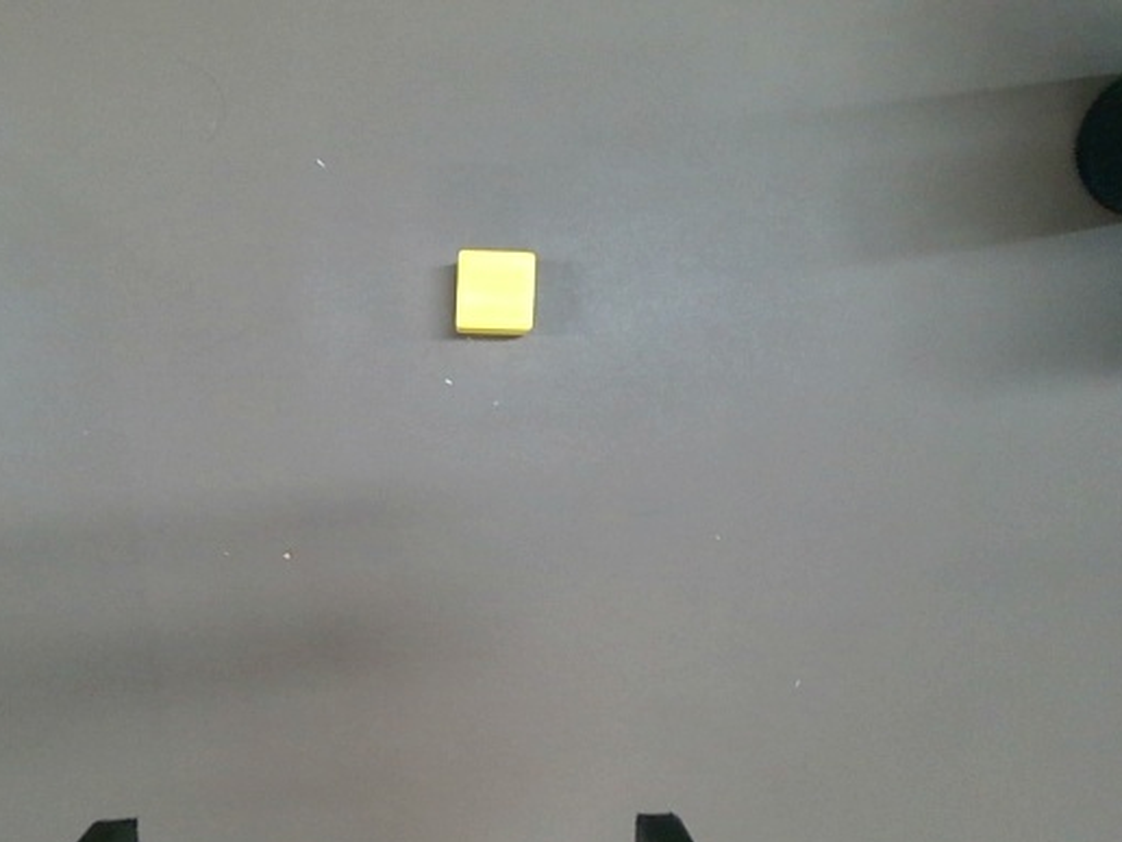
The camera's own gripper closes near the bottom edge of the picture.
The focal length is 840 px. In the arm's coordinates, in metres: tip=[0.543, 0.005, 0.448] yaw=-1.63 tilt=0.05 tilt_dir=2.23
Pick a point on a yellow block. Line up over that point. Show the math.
Yellow block: at (499, 294)
Where the gripper would land: (447, 513)
Offset right in the image ≈ 0.036 m
Offset up in the image ≈ 0.148 m
Image right, in the arm's axes = (cos(yaw), sin(yaw)) = (cos(-1.63), sin(-1.63)) = (-0.059, -0.998)
Image up, in the arm's axes = (-sin(yaw), cos(yaw)) = (0.998, -0.059)
Move = offset right × image right + offset up × image up = 0.036 × (-0.059, -0.998) + 0.148 × (0.998, -0.059) = (0.146, -0.045) m
Target = tip + move = (0.543, 0.005) + (0.146, -0.045) = (0.689, -0.040) m
Distance to move = √(0.146² + (-0.045)²) = 0.153 m
Lined up to begin with (within 0.02 m)? 0.153 ≥ 0.02, so no
